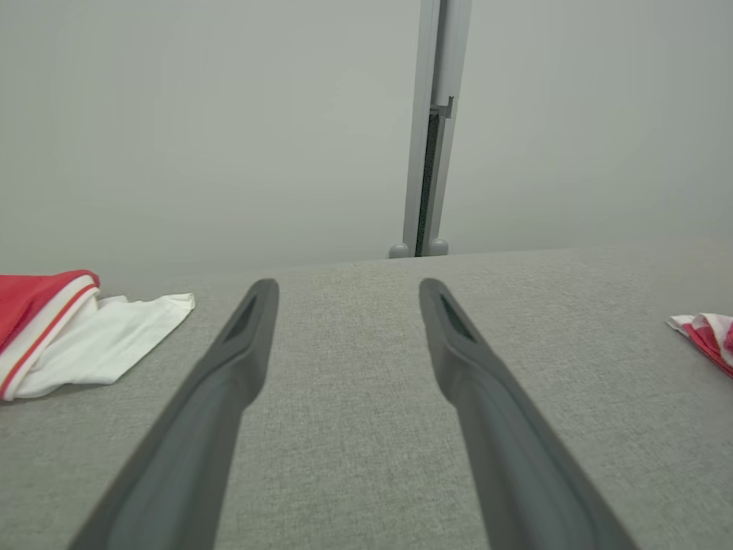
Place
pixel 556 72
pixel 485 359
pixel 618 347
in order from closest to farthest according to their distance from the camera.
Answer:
pixel 485 359 < pixel 618 347 < pixel 556 72

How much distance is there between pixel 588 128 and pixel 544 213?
17.2cm

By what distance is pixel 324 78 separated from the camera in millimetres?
555

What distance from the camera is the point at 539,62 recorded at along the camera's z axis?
60.8cm

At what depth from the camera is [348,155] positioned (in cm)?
61.9

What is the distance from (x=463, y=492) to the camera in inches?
6.95

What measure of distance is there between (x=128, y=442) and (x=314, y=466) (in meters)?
0.102

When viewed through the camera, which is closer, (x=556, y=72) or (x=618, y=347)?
(x=618, y=347)

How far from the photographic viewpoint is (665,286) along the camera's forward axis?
0.352 meters

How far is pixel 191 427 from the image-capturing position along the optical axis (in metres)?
0.062

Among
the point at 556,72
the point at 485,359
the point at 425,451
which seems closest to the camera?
the point at 485,359

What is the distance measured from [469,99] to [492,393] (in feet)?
2.140

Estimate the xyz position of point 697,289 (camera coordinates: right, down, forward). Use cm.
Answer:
(31.1, 1.4, 34.7)

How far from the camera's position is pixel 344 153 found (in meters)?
0.617

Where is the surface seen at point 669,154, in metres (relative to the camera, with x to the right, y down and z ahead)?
(0.610, -0.242, 0.736)

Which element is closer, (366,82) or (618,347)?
(618,347)

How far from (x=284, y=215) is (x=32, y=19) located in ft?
1.400

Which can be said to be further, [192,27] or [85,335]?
[192,27]

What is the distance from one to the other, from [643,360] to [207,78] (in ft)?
1.993

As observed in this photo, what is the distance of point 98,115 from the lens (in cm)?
51.9

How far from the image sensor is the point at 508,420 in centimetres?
6.6

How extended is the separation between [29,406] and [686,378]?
414 mm

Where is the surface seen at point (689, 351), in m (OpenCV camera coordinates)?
(0.232, 0.055, 0.266)
